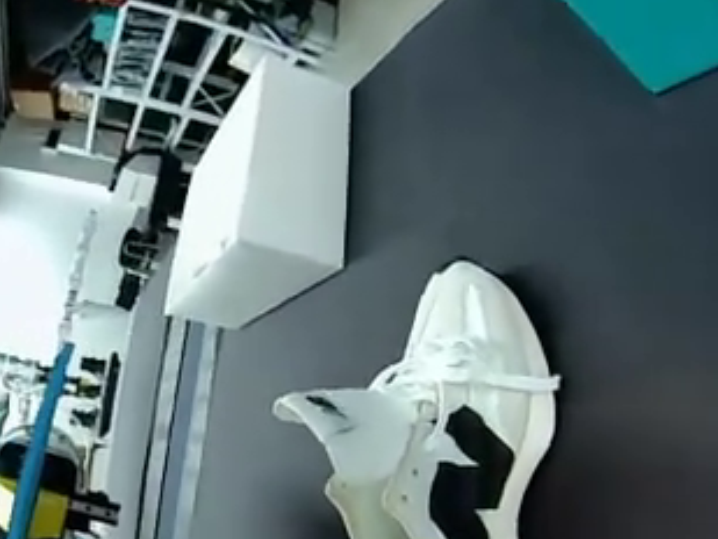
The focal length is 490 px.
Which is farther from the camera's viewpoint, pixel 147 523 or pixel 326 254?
pixel 147 523

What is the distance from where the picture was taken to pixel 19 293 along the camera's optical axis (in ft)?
12.689

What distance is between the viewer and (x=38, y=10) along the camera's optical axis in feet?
8.518

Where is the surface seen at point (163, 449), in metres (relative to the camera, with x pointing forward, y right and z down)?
(1.189, -0.528, 0.487)

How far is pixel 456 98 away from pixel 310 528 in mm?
496

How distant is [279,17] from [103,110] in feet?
7.600

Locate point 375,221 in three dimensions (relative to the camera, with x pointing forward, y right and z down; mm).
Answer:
(570, 20, -56)

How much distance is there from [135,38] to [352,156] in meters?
3.341

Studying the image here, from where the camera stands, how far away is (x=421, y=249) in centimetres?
48.0

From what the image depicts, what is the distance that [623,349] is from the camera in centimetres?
27.2

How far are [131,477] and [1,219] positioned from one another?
3922 mm

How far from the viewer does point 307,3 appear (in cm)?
322.3

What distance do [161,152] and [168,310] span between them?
3386 millimetres

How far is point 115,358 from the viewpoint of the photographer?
3.519 metres

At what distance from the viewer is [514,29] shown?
0.434 meters

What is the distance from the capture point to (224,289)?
676 millimetres

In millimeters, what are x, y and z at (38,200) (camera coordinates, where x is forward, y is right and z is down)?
(4206, -3173, -873)

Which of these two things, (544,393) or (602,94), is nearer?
(544,393)

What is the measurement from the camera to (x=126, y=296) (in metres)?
3.827

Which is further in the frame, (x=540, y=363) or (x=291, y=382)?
(x=291, y=382)

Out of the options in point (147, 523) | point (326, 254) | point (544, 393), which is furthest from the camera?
point (147, 523)

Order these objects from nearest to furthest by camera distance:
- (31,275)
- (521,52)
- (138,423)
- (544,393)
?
(544,393) < (521,52) < (138,423) < (31,275)

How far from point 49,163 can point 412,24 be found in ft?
13.023
